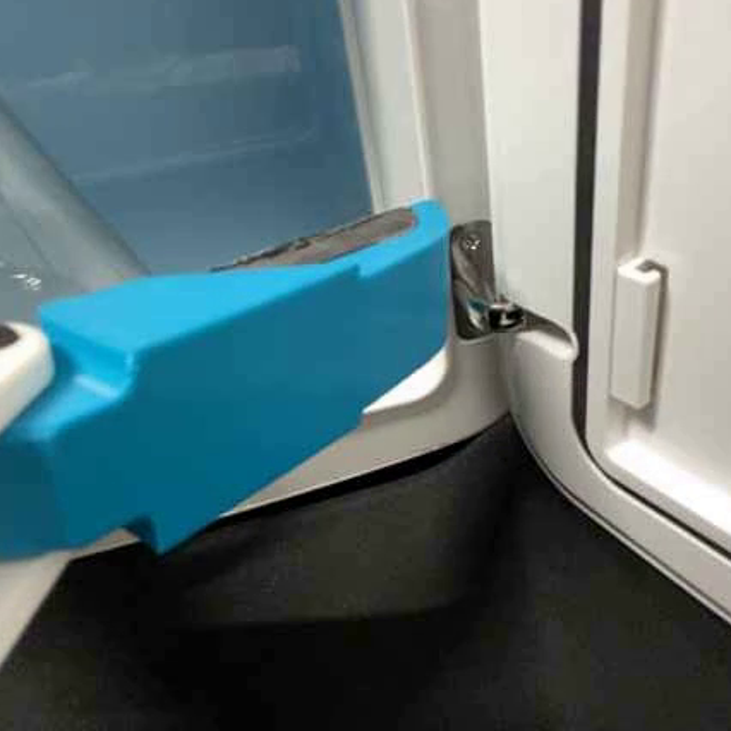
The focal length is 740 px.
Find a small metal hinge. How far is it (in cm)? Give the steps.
Pixel: (484, 311)
Edges: (471, 222), (494, 333)
Span in pixels = √((494 - 471)² + (333 - 222)²) = 113 px
True span ≈ 2.8 cm
Depth = focal length · true span / span in pixels = 740 · 2.8 / 113 = 18.3 cm
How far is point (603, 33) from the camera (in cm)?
12.9
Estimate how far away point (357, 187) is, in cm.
26.4
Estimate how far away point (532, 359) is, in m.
0.18
